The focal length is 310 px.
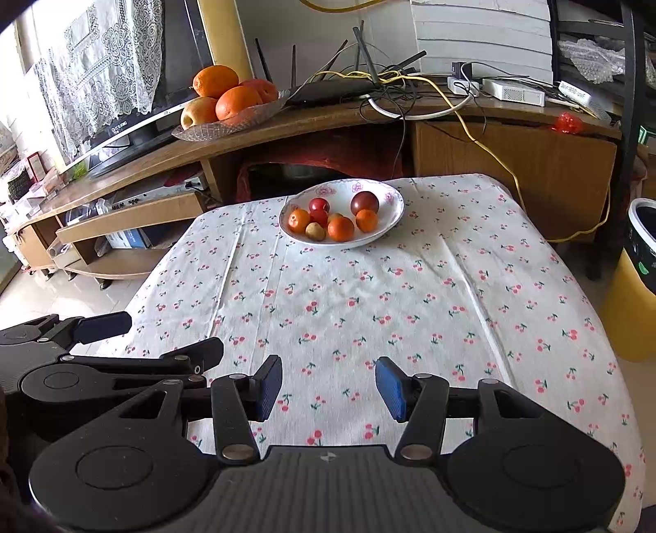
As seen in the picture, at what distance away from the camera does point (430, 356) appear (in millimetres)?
268

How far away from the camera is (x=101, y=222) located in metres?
0.629

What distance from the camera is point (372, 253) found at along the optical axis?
391mm

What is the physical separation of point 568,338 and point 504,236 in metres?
0.179

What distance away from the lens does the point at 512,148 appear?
42.6 centimetres

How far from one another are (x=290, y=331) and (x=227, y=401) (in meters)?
0.244

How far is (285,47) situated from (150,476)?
930 millimetres

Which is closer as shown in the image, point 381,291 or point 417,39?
point 381,291

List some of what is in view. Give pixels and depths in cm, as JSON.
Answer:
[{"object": "cherry-print tablecloth", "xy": [369, 295], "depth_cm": 33.8}, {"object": "white flowered bowl", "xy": [391, 204], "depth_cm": 43.2}]

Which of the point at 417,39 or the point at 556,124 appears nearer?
the point at 556,124

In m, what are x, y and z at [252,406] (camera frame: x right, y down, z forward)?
(-0.024, 0.037, 0.088)

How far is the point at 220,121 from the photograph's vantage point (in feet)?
1.405

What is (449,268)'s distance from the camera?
1.129 ft

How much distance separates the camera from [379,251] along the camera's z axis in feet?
1.279

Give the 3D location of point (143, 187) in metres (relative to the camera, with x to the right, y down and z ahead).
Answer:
(-0.459, -0.249, 0.618)

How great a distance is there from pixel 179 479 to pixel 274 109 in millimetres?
558

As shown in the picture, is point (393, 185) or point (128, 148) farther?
point (128, 148)

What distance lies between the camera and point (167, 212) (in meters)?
0.567
